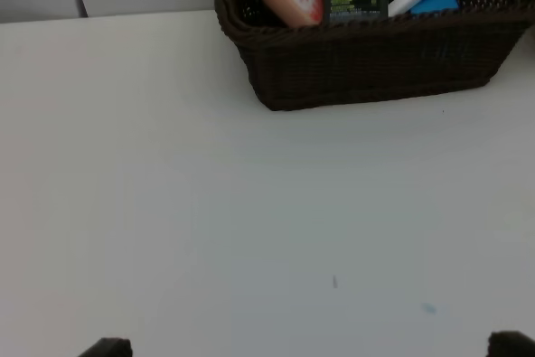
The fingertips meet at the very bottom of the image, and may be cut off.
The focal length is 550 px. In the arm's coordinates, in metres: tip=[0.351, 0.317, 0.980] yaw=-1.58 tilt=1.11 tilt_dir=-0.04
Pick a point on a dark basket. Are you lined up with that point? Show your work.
Dark basket: pixel (380, 68)
Where the gripper would land if lowered vertically: below the image
Error right in the image ~ 0.074 m
Error up in the image ~ 0.312 m
Image right, in the arm's axes = (cos(yaw), sin(yaw)) = (cos(-1.58), sin(-1.58)) = (-0.009, -1.000)
Image up, in the arm's axes = (-sin(yaw), cos(yaw)) = (1.000, -0.009)
Move = error right * image right + error up * image up = 0.074 * (-0.009, -1.000) + 0.312 * (1.000, -0.009) = (0.311, -0.077) m
Target = tip + move = (0.351, 0.317) + (0.311, -0.077) = (0.662, 0.240) m
Length of the move = sqrt(0.311**2 + (-0.077)**2) = 0.320 m
Lined up (within 0.02 m)? 0.320 >= 0.02, so no
